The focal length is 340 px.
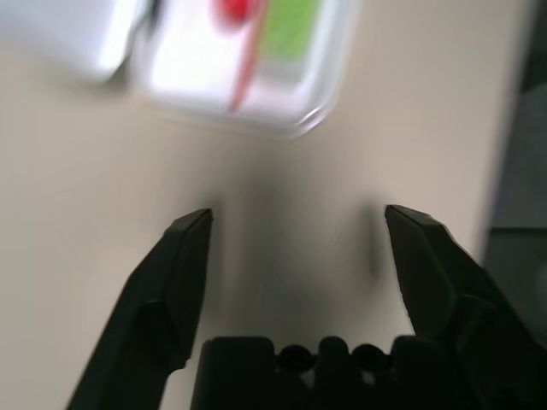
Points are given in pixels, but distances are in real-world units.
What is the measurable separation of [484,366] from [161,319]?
7.5 centimetres

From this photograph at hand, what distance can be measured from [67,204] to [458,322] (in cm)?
16.3

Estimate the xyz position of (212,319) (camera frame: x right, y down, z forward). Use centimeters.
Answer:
(-2.6, 5.0, 14.7)

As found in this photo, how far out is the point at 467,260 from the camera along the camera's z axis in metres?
0.087

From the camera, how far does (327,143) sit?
0.146m

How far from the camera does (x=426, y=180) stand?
13.9 centimetres

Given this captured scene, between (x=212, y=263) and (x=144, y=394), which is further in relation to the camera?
(x=212, y=263)

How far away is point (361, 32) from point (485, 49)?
0.167 feet

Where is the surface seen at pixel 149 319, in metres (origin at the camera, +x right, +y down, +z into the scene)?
(-0.029, 0.027, 0.080)

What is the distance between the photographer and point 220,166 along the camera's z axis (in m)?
0.151

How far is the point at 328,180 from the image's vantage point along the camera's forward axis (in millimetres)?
145

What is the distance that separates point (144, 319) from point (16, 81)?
15.3 centimetres

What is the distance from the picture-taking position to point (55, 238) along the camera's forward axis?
0.519ft

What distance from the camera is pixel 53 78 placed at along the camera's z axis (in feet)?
0.527

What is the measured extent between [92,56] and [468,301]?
0.502 ft

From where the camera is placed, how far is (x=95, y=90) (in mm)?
158

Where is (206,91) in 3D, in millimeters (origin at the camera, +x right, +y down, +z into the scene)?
(-30, -50, 151)

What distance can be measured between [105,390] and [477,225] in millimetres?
137

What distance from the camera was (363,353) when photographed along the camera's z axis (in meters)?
0.067

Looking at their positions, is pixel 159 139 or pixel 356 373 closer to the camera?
pixel 356 373

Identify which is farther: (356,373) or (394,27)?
(394,27)
